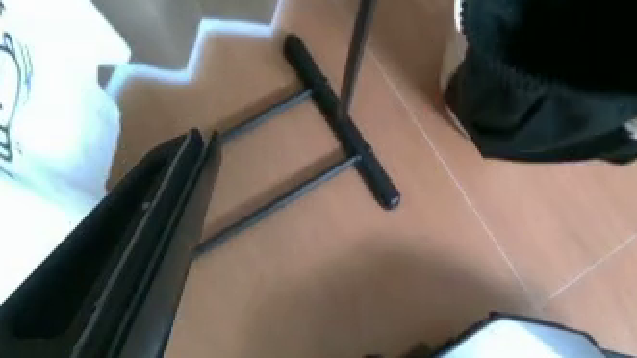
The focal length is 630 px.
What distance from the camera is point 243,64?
1.31m

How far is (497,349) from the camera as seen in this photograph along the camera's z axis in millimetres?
950

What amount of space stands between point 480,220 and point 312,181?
1.148 feet

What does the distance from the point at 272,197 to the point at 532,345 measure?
0.56m

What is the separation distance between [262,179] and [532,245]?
1.839ft

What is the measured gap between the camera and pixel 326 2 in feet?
4.41

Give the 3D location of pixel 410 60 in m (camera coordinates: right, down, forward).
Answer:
(0.205, -0.259, 1.354)

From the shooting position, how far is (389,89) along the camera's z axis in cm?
133.4

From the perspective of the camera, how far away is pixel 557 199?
1273mm

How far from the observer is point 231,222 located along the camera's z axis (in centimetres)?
123.2

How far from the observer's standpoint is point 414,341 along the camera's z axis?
1196 mm

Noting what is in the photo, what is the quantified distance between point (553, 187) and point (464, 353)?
1.630 feet

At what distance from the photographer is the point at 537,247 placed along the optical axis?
1.24 metres

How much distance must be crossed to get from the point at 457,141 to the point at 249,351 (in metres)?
0.59

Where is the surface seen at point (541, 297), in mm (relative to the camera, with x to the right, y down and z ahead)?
(452, 239, 1220)

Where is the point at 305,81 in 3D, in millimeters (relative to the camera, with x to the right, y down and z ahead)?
(-22, -198, 1288)

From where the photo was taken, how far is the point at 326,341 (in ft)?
3.92

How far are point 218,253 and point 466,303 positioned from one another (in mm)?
491
